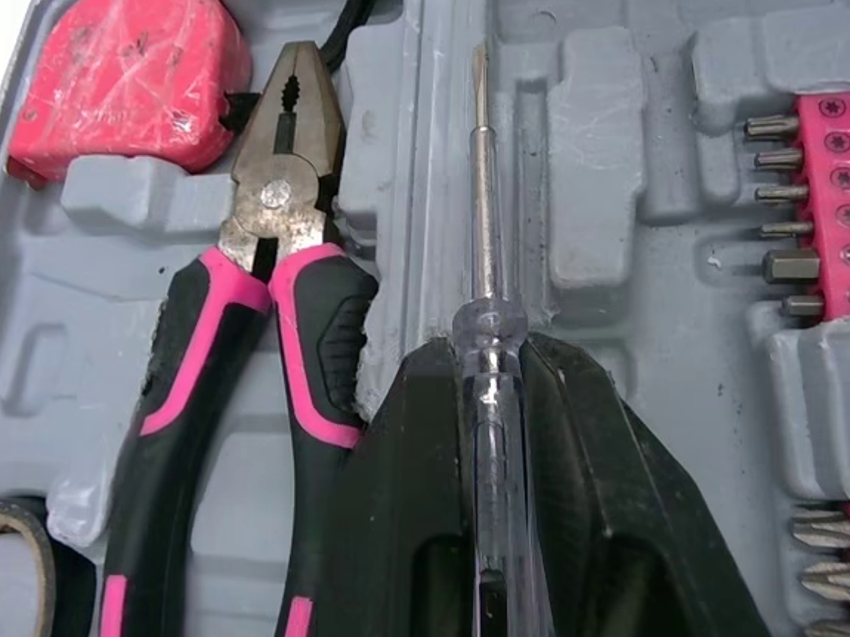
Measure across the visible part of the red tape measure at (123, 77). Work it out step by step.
Real size ≈ 6.0 cm
Edges: (29, 87), (251, 65)
Size in pixels = √((251 − 29)² + (87 − 65)²) = 223 px
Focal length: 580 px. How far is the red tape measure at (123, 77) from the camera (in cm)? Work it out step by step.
Distance = focal length × real size / size in pixels = 580 × 6.0 / 223 = 15.6 cm
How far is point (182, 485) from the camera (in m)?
0.119
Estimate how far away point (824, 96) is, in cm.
11.1
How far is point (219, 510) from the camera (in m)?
0.118
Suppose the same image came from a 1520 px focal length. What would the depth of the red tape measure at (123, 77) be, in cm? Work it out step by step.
Distance = focal length × real size / size in pixels = 1520 × 6.0 / 223 = 40.9 cm
